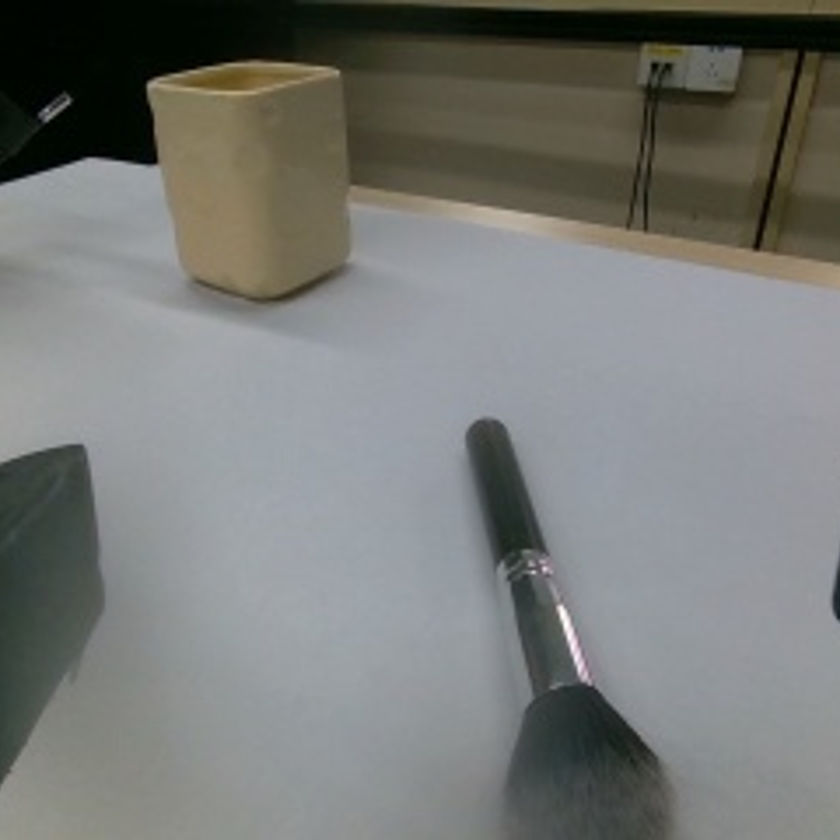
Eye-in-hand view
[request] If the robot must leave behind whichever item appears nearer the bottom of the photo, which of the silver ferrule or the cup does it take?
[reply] The cup.
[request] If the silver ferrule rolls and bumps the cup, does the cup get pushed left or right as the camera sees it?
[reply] Left.
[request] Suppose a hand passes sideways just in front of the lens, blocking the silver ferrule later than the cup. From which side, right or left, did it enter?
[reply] Left.
